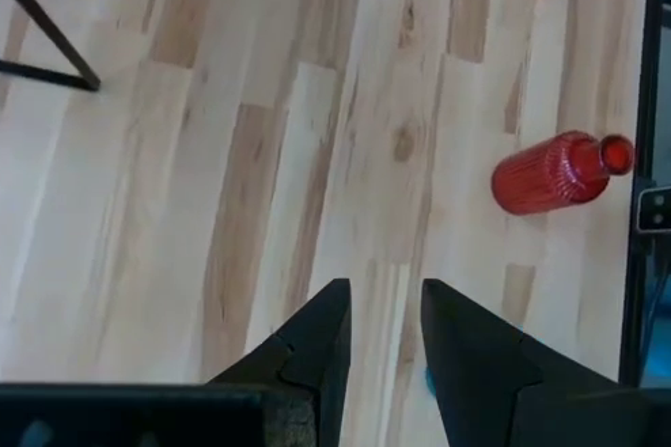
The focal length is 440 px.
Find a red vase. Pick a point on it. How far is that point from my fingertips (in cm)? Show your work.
Where the fingertips would meet: pixel (392, 299), depth ≈ 11.0 cm
Red vase: pixel (553, 177), depth ≈ 33.7 cm
Forward = object depth - fingertip depth = 33.7 - 11.0 = 22.7 cm
Right of the fingertips ≈ 14.5 cm
Down from the fingertips ≈ -5.4 cm
Distance = √(forward² + right² + down²) = √(22.7² + 14.5² + (-5.4)²) = 27.5 cm
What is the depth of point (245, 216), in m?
0.377
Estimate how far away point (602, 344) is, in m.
0.429
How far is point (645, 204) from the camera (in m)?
0.433
